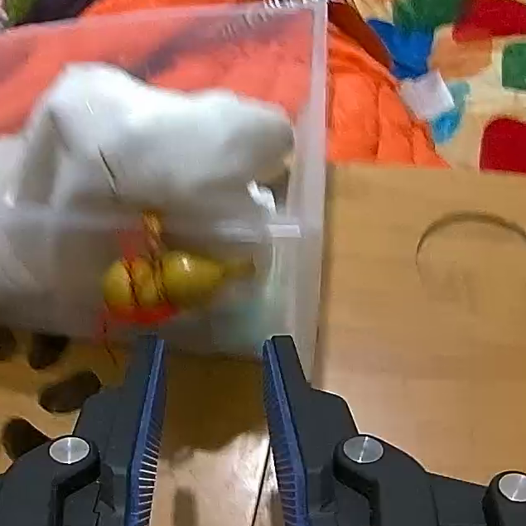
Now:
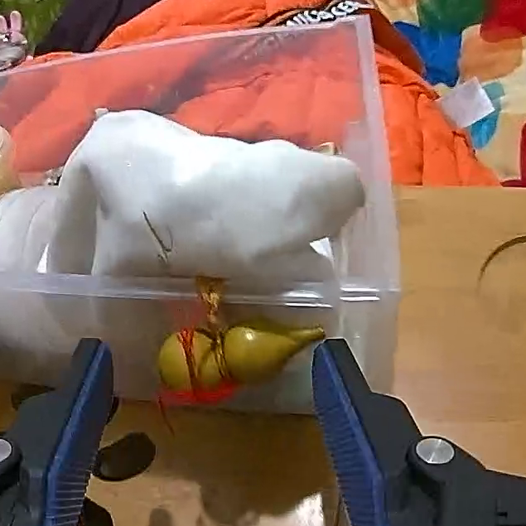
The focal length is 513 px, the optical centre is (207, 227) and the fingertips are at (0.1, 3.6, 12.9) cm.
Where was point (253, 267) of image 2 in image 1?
[192, 198]
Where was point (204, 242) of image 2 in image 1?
[150, 174]
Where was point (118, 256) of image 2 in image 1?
[75, 189]
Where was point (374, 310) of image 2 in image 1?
[300, 250]
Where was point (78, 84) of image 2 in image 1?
[53, 54]
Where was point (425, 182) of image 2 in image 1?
[377, 163]
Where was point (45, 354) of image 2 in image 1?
[4, 292]
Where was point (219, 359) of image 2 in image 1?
[158, 283]
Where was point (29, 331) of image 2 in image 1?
out of view
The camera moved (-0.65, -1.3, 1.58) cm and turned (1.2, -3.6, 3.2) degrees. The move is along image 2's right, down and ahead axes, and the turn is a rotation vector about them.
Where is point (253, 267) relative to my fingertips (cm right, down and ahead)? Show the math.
Match in image 1: (192, 198)
Lens distortion: small
Without the rotation = (192, 198) rotated by (-1.2, 3.6, -3.2) degrees = (223, 209)
Shift in y = 209 − 267 = -58 px
Pixels from centre = 209 − 227 = -18 px
Depth = (focal length × move down − pixels from centre × move ahead) ÷ shift = (513 × (-1.3) − (-18) × 1.58) ÷ (-58) = (-666.9 − (-28.44)) ÷ (-58) = -638.46 ÷ (-58) = 11.0 cm
Right of the camera = (x − centre x) × depth ÷ focal length = (253 − 207) × 11.0 ÷ 513 = 1.0 cm
Down from the camera = (y − centre y) × depth ÷ focal length = (267 − 227) × 11.0 ÷ 513 = 0.9 cm
From the fingertips = (right, down, depth) − fingertips = (1.0, 0.9, 11.0) − (0.1, 3.6, 12.9) = (0.9, -2.7, -1.9) cm
Between the fingers? no
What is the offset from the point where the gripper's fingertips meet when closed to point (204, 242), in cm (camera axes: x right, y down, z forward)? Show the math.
Match in image 1: (150, 174)
Lens distortion: small
Without the rotation = (150, 174) rotated by (-1.2, 3.6, -3.2) degrees = (180, 187)
Shift in y = 187 − 242 = -55 px
Pixels from centre = 187 − 227 = -40 px
Depth = (focal length × move down − pixels from centre × move ahead) ÷ shift = (513 × (-1.3) − (-40) × 1.58) ÷ (-55) = (-666.9 − (-63.2)) ÷ (-55) = -603.7 ÷ (-55) = 11.0 cm
Right of the camera = (x − centre x) × depth ÷ focal length = (204 − 207) × 11.0 ÷ 513 = -0.1 cm
Down from the camera = (y − centre y) × depth ÷ focal length = (242 − 227) × 11.0 ÷ 513 = 0.3 cm
From the fingertips = (right, down, depth) − fingertips = (-0.1, 0.3, 11.0) − (0.1, 3.6, 12.9) = (-0.2, -3.3, -1.9) cm
Between the fingers? no
